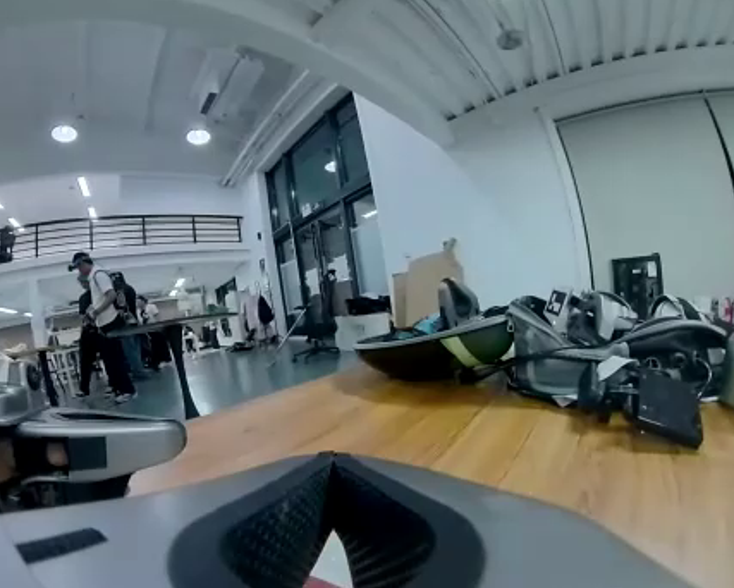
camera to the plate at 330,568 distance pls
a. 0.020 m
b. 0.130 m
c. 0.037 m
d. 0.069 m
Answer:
b
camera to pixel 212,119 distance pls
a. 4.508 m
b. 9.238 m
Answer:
a
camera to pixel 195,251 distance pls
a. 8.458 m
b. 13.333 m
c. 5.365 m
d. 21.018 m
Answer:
c
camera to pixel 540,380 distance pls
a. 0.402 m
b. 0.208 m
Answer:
a
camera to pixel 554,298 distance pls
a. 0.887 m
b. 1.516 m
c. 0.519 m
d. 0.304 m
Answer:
c
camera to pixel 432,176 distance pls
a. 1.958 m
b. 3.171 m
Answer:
b
